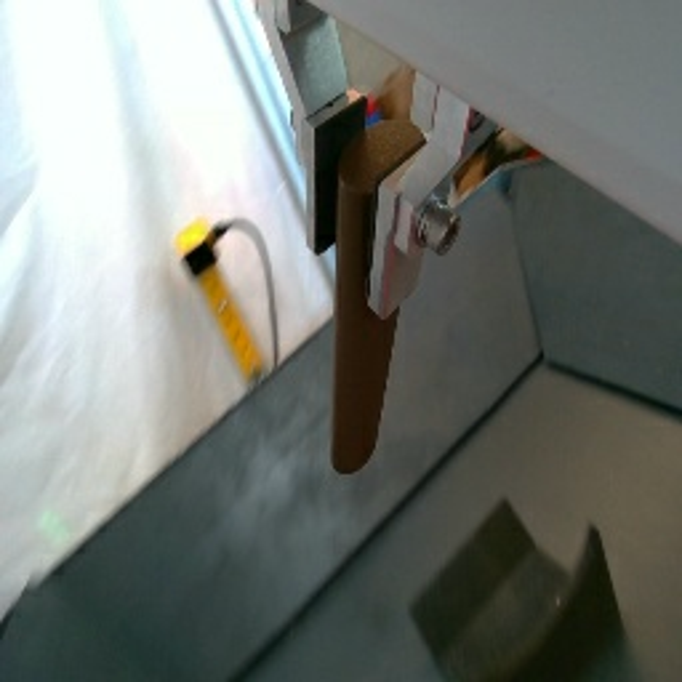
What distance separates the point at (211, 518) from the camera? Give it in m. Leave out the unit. 0.503
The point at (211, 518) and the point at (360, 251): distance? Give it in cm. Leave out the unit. 44.4
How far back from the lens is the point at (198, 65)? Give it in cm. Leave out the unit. 56.0
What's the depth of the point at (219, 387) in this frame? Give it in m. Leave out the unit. 0.650
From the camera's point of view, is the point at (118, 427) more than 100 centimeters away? No
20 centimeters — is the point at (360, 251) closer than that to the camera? Yes
